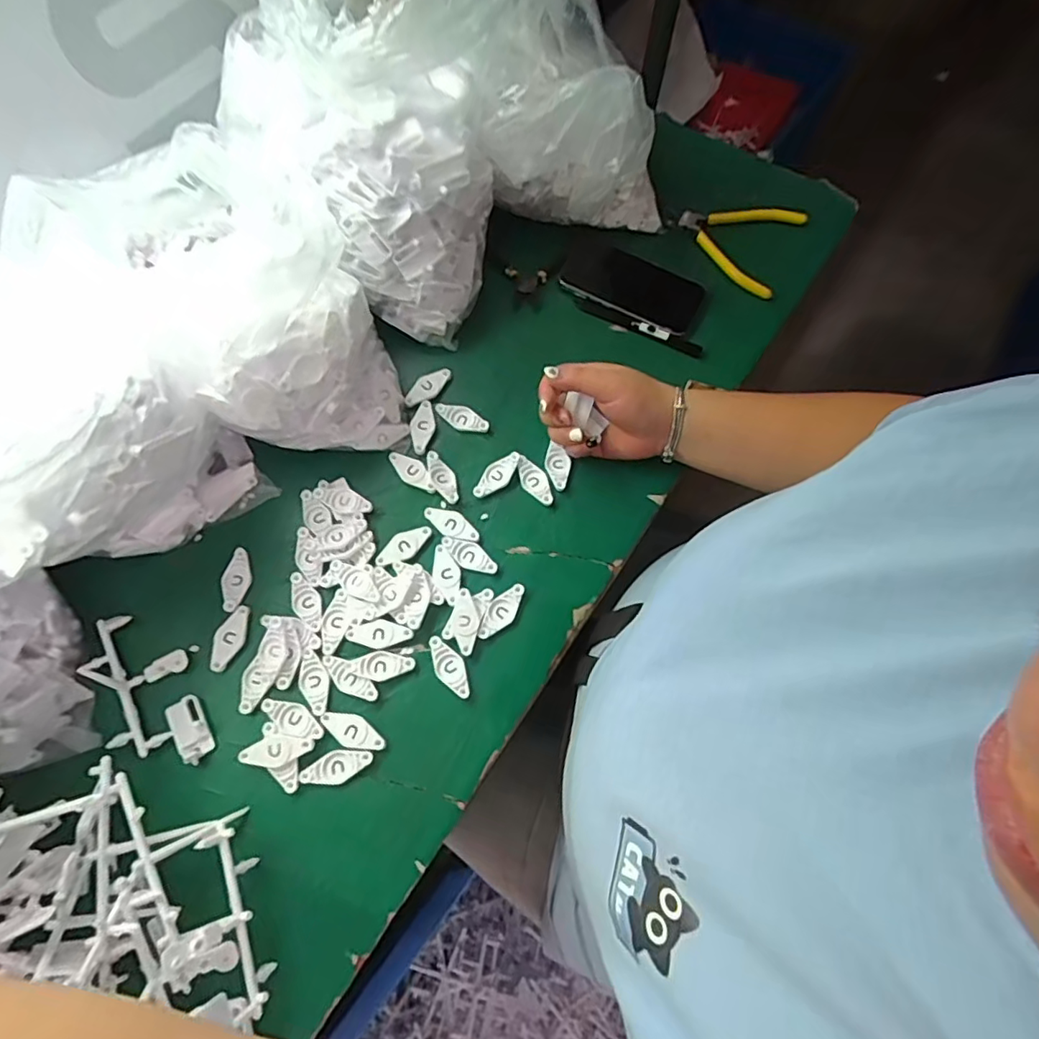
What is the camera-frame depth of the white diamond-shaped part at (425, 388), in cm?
55.6
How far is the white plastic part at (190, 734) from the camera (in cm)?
44.6
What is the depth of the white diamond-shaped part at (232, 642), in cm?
47.2
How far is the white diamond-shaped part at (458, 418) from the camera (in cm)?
55.0
